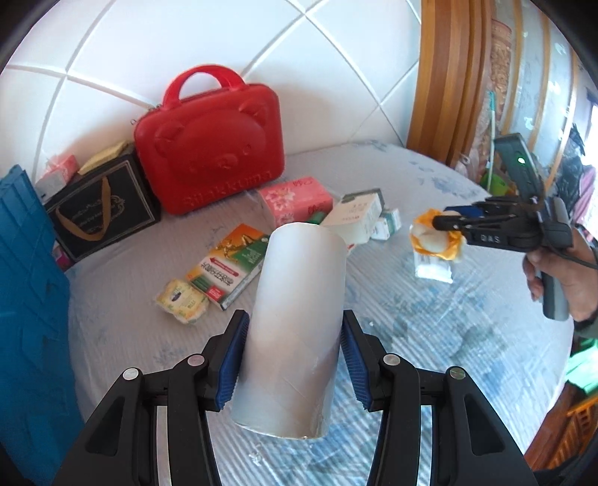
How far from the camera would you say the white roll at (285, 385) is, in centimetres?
8 cm
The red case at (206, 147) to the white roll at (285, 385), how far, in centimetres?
41 cm
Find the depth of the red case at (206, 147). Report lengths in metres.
0.37 m
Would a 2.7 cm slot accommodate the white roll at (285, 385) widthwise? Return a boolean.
false
